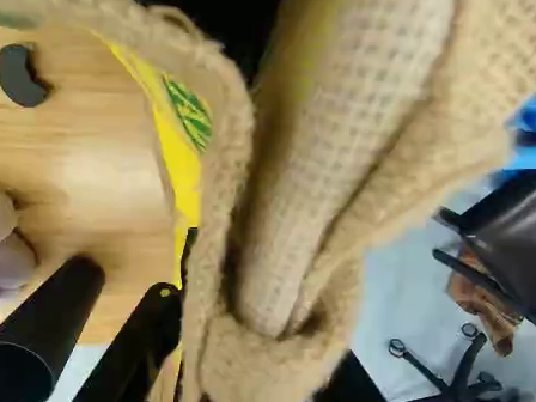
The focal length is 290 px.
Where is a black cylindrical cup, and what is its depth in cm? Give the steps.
Position in the image: (16, 366)
Endpoints: (17, 308), (68, 359)
Apparent size = √((68 - 17)² + (359 - 308)²) = 72 px
Real size ≈ 7.8 cm
Distance = focal length · real size / apparent size = 290 · 7.8 / 72 = 31.4 cm
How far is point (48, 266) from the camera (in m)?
0.435
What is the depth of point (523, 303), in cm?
83.3
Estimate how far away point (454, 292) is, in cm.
127.1
